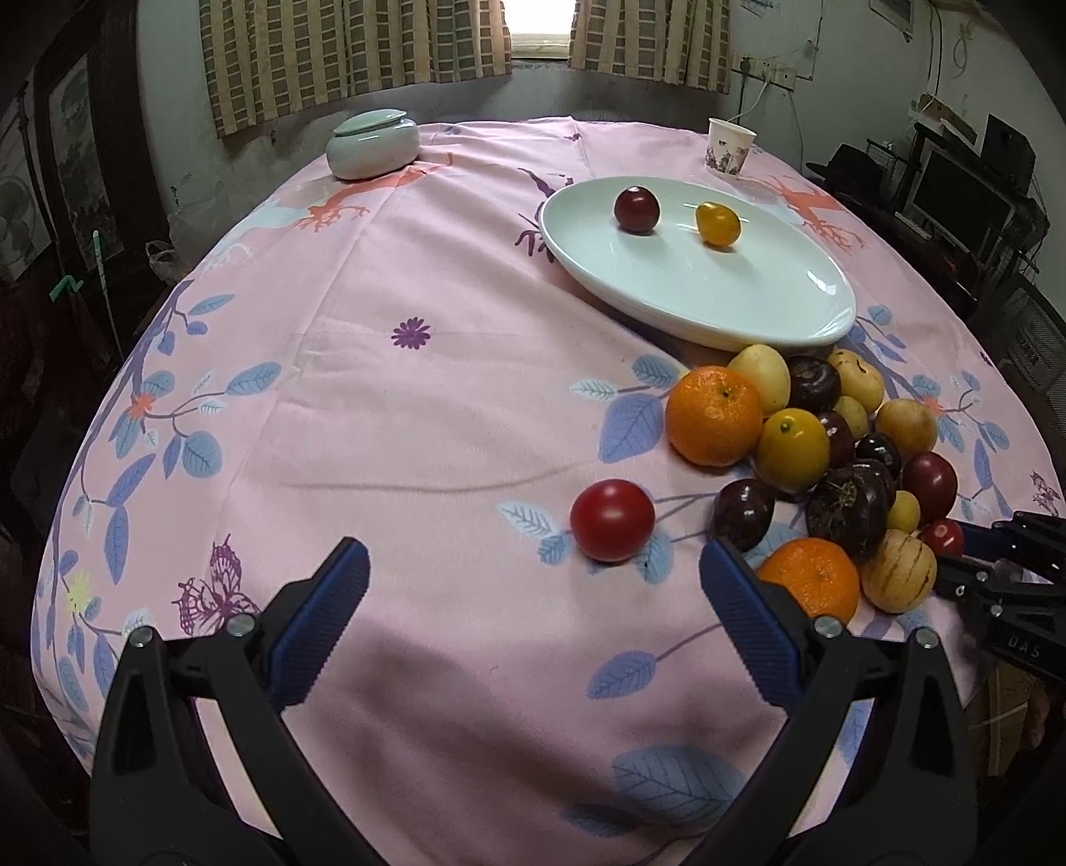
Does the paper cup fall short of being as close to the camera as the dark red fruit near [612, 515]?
Yes

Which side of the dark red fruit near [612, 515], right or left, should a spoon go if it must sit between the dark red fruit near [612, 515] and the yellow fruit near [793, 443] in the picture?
Right

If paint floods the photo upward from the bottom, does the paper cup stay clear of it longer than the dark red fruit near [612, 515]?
Yes

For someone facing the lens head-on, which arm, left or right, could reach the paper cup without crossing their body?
Left

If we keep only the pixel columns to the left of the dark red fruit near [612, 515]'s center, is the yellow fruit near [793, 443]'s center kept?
No

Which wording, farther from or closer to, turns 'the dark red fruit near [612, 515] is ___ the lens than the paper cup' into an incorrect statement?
Farther from

